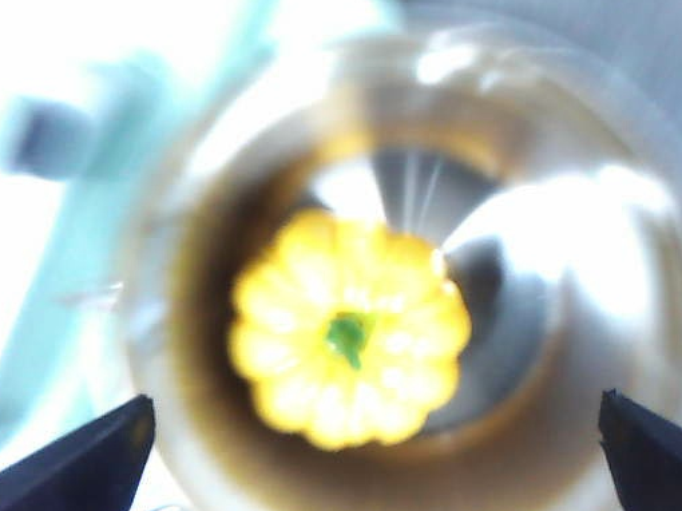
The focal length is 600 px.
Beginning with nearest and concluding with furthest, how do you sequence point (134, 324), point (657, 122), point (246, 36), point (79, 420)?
point (134, 324), point (246, 36), point (79, 420), point (657, 122)

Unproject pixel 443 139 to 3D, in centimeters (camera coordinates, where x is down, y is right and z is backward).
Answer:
(-4.4, 3.9, -23.0)

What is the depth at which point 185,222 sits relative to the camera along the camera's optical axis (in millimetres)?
168

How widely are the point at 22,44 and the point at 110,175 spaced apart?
55 mm

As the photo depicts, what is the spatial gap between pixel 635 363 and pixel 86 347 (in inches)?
8.25

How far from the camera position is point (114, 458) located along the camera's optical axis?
0.356 ft

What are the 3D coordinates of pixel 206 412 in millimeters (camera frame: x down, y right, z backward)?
(48, -41, -188)

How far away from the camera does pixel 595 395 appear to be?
0.770 feet

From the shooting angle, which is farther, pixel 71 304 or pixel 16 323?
pixel 71 304

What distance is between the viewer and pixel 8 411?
21.5 centimetres

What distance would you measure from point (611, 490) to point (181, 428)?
13.4 centimetres

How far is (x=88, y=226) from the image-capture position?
206 mm

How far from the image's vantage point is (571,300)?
0.249 metres

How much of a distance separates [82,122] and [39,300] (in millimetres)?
69

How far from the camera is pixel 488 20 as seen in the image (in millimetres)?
278

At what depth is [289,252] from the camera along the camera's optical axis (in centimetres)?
19.8

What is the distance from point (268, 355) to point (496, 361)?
0.370 ft

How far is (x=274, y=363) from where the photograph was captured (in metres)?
0.199

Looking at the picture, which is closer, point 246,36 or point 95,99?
point 95,99

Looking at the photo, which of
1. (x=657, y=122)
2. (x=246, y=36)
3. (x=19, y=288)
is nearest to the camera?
(x=19, y=288)

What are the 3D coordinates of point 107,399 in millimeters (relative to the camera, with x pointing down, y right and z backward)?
(58, -94, -249)

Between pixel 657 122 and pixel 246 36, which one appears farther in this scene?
pixel 657 122

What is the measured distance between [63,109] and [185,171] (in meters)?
0.043
